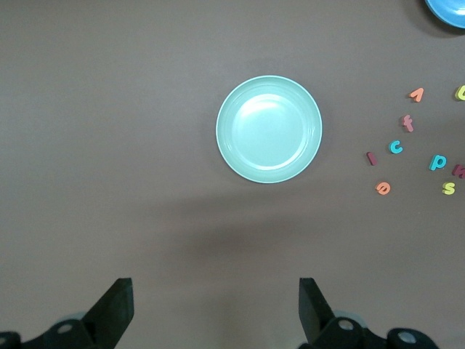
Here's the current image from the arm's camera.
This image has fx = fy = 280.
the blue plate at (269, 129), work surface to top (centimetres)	2.2
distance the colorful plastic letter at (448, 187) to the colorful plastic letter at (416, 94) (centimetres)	19.9
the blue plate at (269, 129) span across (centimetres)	19.5
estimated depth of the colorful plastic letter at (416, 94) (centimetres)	53.1
